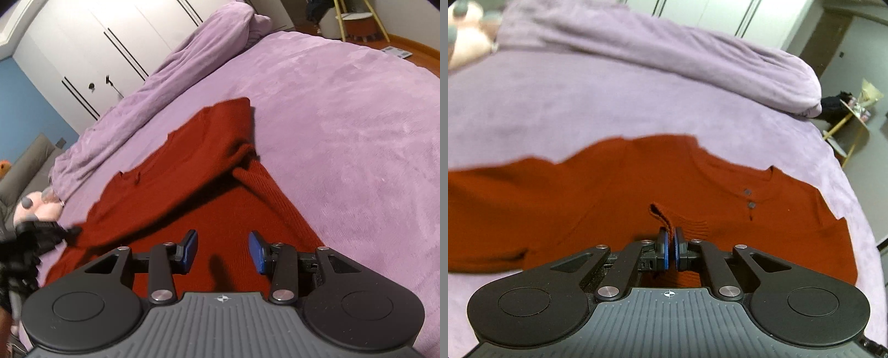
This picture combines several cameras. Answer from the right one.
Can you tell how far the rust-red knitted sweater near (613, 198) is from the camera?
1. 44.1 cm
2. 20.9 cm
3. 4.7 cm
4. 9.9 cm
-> 2
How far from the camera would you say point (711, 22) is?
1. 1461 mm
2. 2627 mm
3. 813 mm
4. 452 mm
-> 1
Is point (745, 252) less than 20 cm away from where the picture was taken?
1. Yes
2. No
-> 1
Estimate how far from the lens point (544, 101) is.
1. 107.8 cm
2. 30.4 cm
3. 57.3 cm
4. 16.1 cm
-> 2
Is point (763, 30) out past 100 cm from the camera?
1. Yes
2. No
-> 1
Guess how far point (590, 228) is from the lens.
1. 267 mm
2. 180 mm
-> 2
